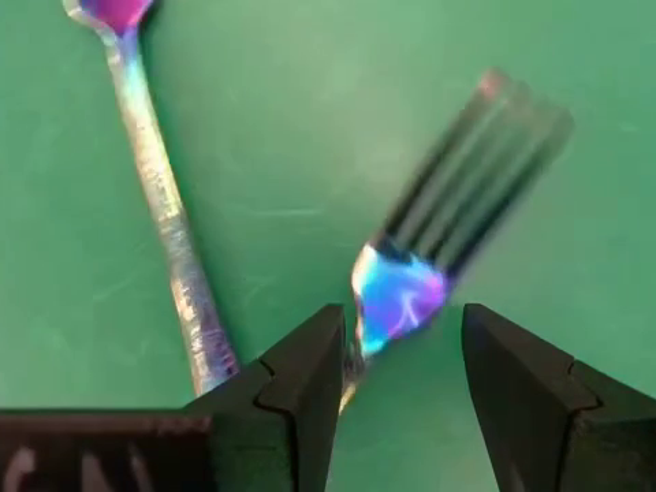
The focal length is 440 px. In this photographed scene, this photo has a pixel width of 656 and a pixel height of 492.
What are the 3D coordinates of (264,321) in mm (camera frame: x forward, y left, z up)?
(125, 17, -21)

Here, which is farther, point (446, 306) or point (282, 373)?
point (446, 306)

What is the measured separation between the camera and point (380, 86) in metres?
0.13

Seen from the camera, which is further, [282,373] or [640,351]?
[640,351]

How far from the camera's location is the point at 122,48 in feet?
0.42

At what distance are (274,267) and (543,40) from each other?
0.337 ft

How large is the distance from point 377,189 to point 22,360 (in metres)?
0.11

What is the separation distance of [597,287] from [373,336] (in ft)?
0.22

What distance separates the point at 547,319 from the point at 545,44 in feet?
0.26

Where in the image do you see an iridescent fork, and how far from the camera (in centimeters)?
[394,297], 12.2 centimeters

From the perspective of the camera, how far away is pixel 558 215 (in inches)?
4.84

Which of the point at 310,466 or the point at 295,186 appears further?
the point at 295,186

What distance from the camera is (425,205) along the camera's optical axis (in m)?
0.12

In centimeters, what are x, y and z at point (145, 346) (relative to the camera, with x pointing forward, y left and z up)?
(12.7, 5.1, -2.8)

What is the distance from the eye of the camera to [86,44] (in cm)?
13.0

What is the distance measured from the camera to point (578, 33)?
0.12 metres

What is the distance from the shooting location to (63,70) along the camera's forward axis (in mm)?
129

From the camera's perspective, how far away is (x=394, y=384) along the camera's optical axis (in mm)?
123
